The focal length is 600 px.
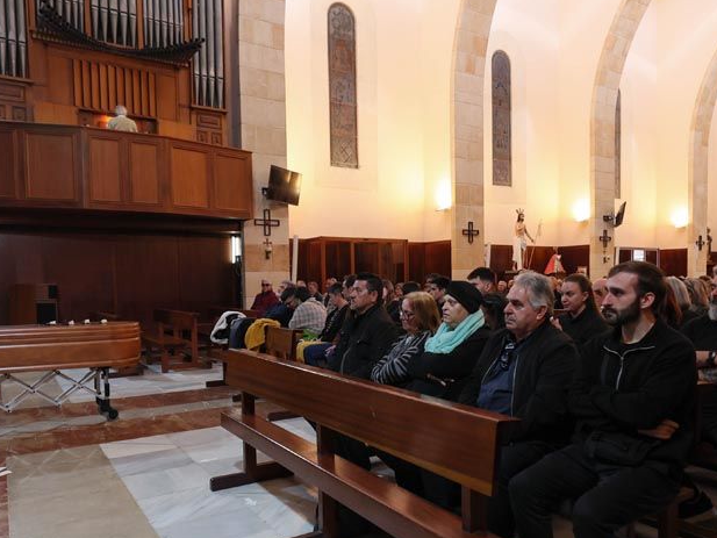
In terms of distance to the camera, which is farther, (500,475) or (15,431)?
(15,431)

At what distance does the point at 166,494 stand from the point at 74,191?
525 centimetres

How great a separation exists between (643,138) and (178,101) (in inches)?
535

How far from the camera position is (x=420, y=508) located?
224cm

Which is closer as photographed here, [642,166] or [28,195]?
[28,195]

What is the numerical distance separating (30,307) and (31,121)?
244 cm

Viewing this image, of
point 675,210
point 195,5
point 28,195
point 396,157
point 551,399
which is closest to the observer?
point 551,399

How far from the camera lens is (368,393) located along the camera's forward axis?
2462 millimetres

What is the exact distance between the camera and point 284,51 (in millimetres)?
10048

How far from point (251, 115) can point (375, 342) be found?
6493 mm

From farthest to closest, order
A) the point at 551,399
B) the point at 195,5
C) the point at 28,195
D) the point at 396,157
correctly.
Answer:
the point at 396,157
the point at 195,5
the point at 28,195
the point at 551,399

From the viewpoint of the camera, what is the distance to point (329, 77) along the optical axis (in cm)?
1222

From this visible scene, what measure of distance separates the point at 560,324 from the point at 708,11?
16.3 meters

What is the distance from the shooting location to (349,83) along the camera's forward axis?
1239cm

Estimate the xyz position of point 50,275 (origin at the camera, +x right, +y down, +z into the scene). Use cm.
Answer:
(-439, 14, 905)

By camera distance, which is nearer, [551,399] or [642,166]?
[551,399]

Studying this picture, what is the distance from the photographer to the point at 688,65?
1644cm

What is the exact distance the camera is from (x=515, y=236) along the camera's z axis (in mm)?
14206

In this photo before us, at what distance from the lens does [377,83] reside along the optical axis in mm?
12651

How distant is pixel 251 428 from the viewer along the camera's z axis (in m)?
3.60

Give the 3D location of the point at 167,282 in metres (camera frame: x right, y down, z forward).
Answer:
(-2.97, 0.25, 9.79)

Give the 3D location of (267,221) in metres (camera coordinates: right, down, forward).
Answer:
(-1.35, -0.71, 9.48)

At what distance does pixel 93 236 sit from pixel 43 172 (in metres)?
1.80
